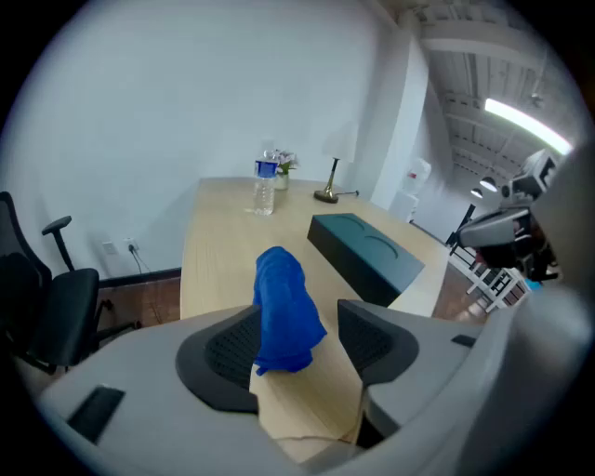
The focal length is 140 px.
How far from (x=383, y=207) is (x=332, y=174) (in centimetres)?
115.8

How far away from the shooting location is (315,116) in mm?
794

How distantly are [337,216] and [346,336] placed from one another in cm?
31.0

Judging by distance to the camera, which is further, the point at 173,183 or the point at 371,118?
the point at 371,118

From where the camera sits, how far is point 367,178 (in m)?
1.194

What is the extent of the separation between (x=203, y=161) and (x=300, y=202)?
606mm

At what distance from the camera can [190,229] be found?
29.9 cm

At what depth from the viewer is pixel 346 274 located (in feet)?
0.856

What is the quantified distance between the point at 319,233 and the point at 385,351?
0.280 meters

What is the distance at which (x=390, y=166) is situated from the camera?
43.76 inches

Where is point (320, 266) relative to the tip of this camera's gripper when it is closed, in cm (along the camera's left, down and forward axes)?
(-3.9, 0.9, 17.6)

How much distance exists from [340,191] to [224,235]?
33.52 inches

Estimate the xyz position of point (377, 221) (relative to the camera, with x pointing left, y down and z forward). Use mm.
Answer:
(-366, -67, 588)

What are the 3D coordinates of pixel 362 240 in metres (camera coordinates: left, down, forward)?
(-0.132, 0.008, 0.273)

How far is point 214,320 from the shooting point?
59mm

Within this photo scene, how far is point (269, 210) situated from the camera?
1.435 feet

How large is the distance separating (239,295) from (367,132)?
61.10 inches

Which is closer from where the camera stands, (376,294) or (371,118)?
(376,294)

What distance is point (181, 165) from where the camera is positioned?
58.9 centimetres

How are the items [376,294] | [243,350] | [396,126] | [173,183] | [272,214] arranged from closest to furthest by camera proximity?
[243,350] → [376,294] → [272,214] → [173,183] → [396,126]

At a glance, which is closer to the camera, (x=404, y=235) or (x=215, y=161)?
(x=404, y=235)

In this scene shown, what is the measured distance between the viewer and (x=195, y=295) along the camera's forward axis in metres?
0.173

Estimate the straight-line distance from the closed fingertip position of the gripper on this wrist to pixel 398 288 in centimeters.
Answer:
16.1

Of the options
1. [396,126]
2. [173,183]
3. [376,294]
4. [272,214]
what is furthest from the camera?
[396,126]

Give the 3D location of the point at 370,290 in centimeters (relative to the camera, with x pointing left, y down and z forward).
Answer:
(-12.5, 9.3, 21.7)

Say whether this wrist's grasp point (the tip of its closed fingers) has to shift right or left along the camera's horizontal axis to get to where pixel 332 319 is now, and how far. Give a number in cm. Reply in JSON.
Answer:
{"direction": "right", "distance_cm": 4.4}

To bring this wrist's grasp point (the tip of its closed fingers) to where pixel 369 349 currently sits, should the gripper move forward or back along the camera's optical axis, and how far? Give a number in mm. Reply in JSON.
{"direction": "back", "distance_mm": 53}
